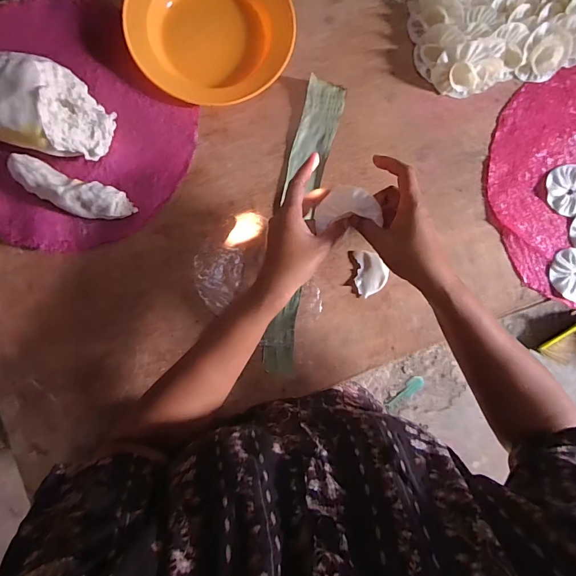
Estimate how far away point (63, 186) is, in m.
0.475
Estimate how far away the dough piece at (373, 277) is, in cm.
54.3
